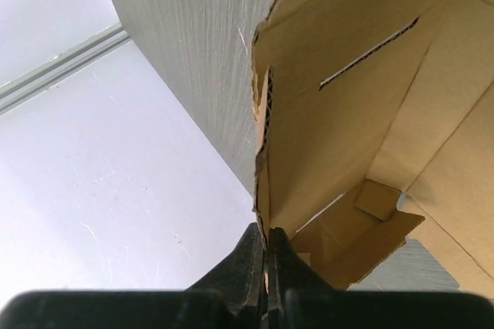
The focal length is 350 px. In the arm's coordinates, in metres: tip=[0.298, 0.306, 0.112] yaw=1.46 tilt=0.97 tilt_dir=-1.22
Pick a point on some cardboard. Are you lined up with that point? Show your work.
Cardboard: pixel (411, 86)
Going straight down, the gripper lands at: (313, 198)
Error right in the picture: about -0.010 m, after correcting for the viewing angle (in raw pixels, the point is right of the landing spot)
Error up in the picture: about 0.025 m
Picture right, in the arm's axes = (cos(yaw), sin(yaw)) = (cos(1.46), sin(1.46)) = (0.111, 0.994)
Picture up, in the arm's axes = (-sin(yaw), cos(yaw)) = (-0.994, 0.111)
Move = error right * picture right + error up * picture up = -0.010 * (0.111, 0.994) + 0.025 * (-0.994, 0.111) = (-0.026, -0.007) m
Target = tip + move = (0.298, 0.306) + (-0.026, -0.007) = (0.272, 0.299) m
Length of the move = sqrt((-0.026)^2 + (-0.007)^2) = 0.027 m
Lined up (within 0.02 m)? 0.027 >= 0.02, so no
